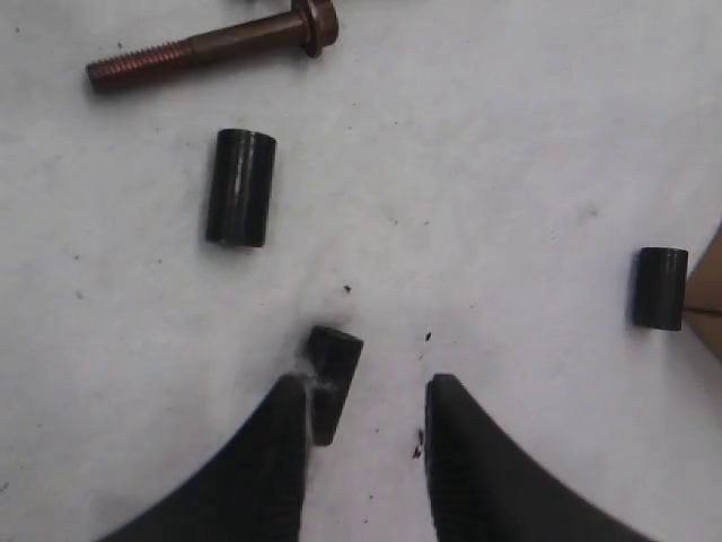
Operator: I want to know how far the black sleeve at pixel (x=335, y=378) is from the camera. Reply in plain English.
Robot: The black sleeve at pixel (x=335, y=378) has a depth from the camera of 176 millimeters.
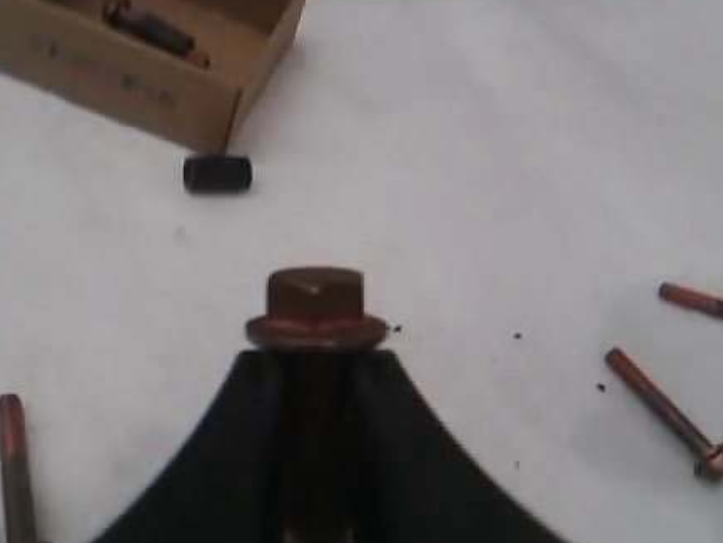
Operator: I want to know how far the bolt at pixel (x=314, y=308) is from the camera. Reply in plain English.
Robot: The bolt at pixel (x=314, y=308) has a depth from the camera of 121 millimeters.
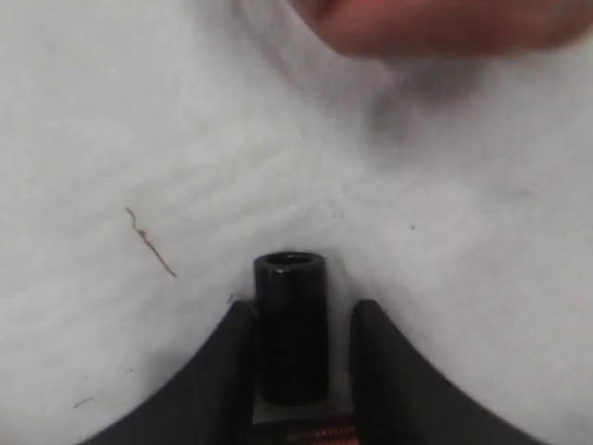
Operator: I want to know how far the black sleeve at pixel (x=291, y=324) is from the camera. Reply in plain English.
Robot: The black sleeve at pixel (x=291, y=324) has a depth from the camera of 103 millimeters.
